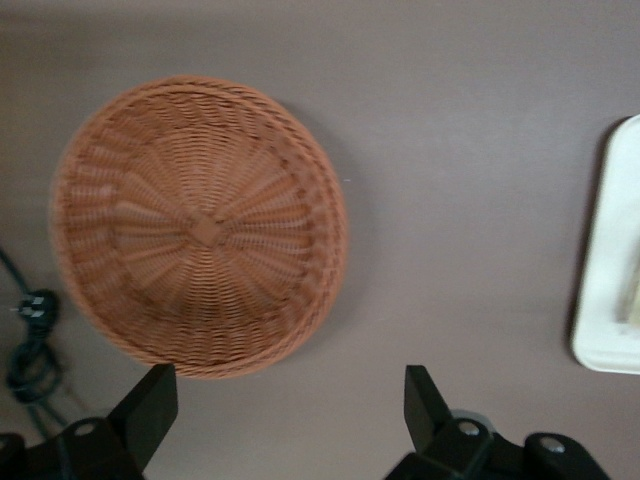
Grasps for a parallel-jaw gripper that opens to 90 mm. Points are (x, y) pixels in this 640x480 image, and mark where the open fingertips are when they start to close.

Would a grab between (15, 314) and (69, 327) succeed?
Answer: Yes

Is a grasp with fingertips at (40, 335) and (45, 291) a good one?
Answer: No

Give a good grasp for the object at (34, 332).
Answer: [[21, 282], [65, 329]]

